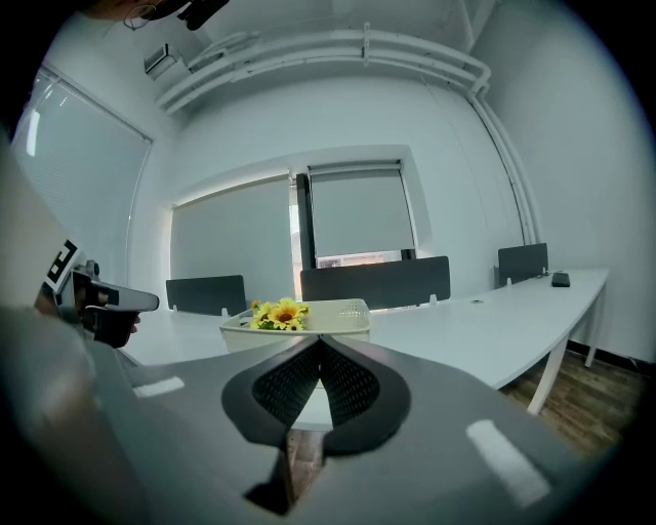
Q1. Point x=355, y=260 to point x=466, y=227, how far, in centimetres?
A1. 79.0 centimetres

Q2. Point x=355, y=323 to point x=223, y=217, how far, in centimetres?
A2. 117.3 centimetres

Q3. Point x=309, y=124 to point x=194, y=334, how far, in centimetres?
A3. 142.6 centimetres

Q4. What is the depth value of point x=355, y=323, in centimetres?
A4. 47.9 centimetres

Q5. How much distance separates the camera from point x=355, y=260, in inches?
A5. 43.1 inches

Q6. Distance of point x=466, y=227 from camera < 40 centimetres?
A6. no

